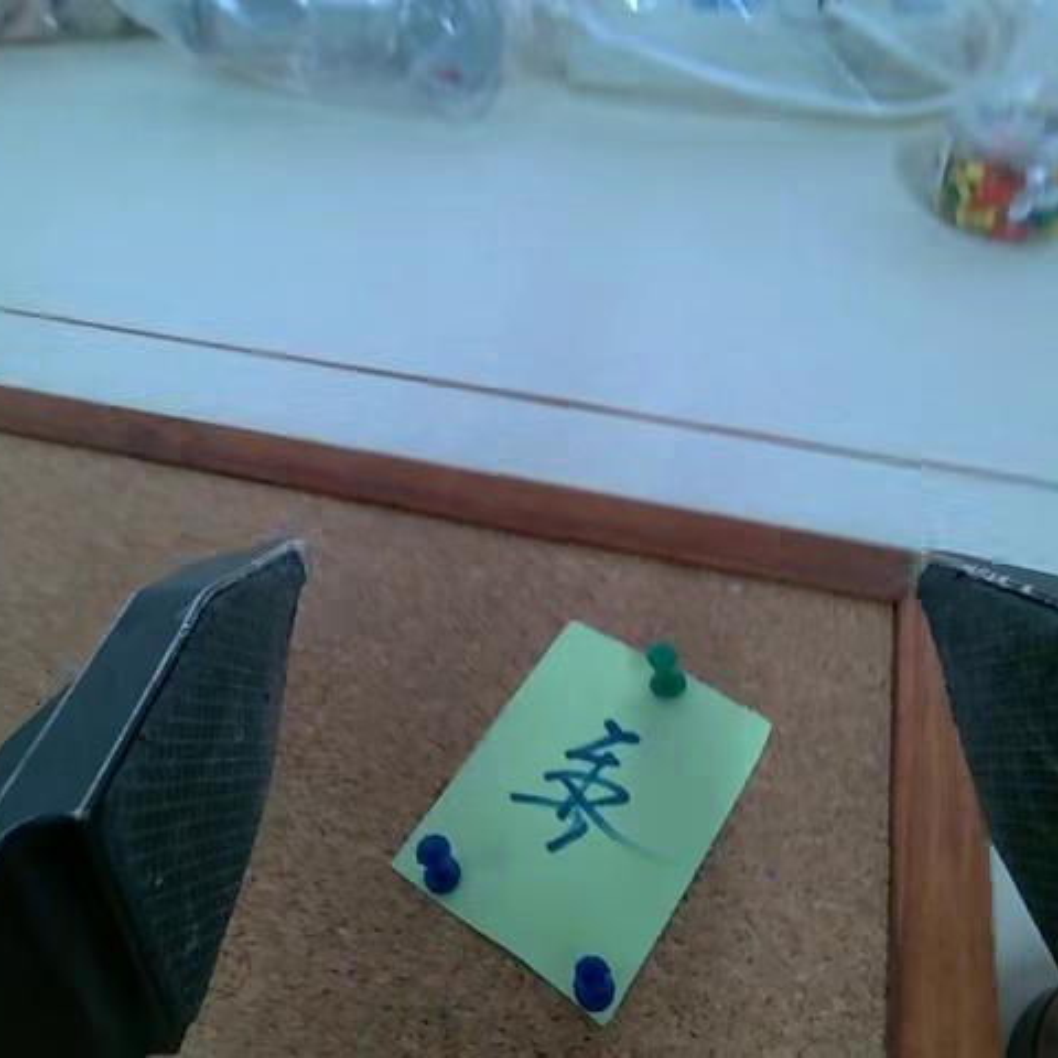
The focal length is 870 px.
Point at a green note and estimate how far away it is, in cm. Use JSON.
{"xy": [589, 882], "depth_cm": 17.2}
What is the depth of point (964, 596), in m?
0.091
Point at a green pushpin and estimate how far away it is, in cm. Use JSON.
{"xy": [666, 682], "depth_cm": 19.7}
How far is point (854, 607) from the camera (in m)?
0.211
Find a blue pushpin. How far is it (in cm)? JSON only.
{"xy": [441, 869], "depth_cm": 17.1}
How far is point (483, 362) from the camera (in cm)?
28.9
